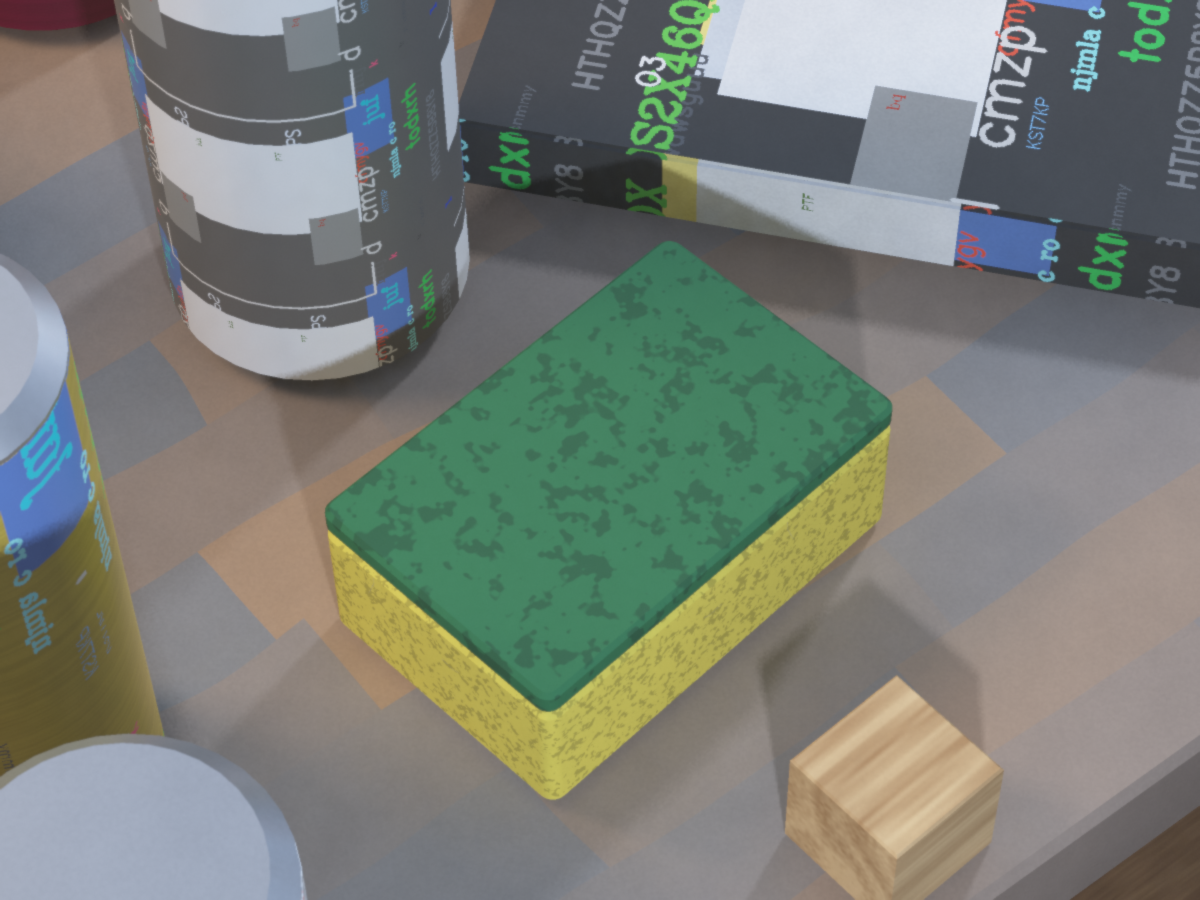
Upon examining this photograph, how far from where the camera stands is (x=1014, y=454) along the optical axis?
0.640m

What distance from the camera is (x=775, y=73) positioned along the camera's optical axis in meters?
0.679

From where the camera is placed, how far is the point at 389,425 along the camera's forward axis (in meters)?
0.646

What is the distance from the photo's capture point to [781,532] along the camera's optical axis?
1.948 feet

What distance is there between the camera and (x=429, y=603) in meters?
0.574

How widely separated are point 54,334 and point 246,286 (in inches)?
5.26

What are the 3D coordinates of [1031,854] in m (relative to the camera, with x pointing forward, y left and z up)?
(0.584, -0.081, -0.076)

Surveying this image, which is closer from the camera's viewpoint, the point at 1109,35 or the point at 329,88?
the point at 329,88

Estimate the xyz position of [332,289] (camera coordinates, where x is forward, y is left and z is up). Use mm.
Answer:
(624, 54, 32)

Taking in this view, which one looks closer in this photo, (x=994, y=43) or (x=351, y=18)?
(x=351, y=18)

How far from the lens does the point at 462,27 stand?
0.715 meters

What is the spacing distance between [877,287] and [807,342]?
0.063 metres

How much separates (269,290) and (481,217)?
72 mm

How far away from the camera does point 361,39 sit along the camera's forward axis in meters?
0.573

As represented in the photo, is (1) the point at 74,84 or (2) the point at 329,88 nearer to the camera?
(2) the point at 329,88

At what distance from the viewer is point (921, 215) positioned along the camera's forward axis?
66.0cm

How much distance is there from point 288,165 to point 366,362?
64 mm
